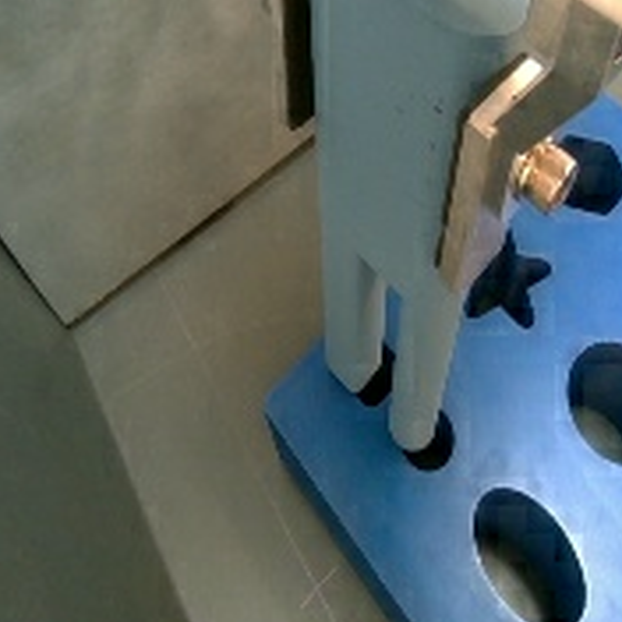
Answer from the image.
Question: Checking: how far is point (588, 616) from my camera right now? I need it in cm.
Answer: around 19.5 cm

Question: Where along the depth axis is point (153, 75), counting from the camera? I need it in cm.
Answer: around 32.9 cm

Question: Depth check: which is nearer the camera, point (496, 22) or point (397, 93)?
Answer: point (496, 22)

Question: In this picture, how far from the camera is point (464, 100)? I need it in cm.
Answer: around 11.6 cm

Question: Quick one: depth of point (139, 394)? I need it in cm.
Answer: around 31.3 cm

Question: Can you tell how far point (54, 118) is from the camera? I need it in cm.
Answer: around 31.4 cm

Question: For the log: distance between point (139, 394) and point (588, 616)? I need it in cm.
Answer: around 23.2 cm

